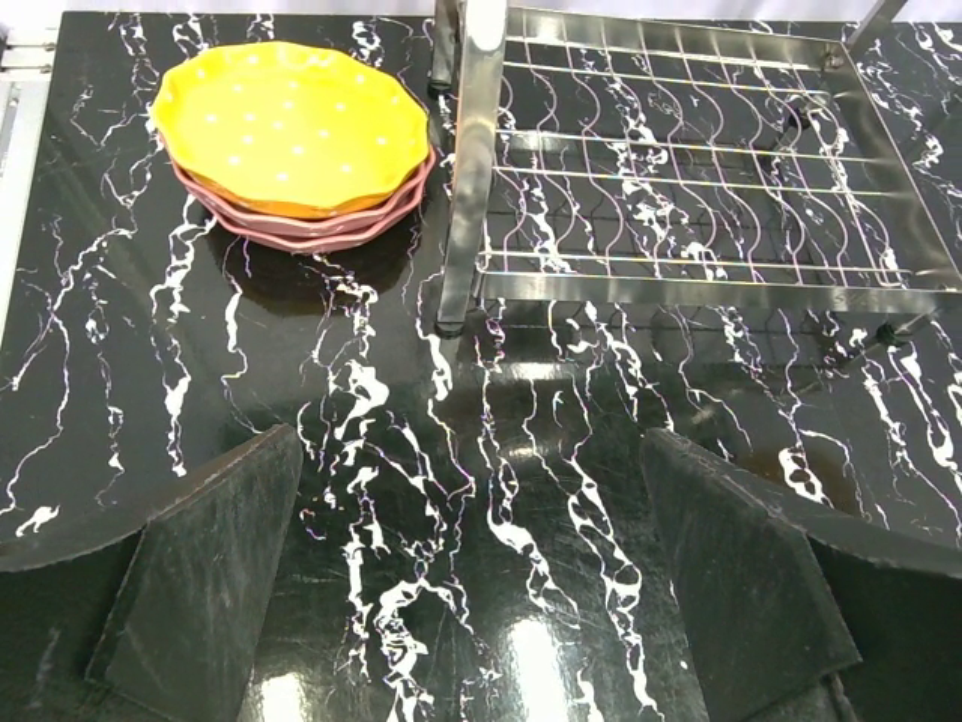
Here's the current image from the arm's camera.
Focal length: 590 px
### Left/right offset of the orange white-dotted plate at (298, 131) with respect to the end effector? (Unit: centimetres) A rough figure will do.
Approximately 14 cm to the left.

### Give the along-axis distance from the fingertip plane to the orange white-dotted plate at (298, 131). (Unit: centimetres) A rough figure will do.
34 cm from the fingertips.

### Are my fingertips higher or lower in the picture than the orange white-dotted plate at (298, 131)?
The fingertips are lower in the picture.

